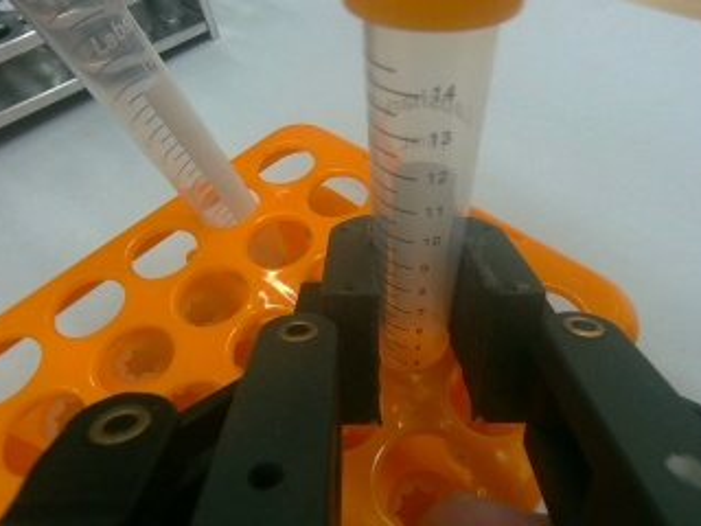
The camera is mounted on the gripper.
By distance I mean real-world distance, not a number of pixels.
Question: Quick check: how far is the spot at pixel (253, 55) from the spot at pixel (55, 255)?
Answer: roughly 0.160 m

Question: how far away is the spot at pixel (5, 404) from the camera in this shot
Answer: Somewhere near 0.108 m.

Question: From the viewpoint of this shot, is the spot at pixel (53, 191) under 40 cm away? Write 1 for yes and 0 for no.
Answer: 1

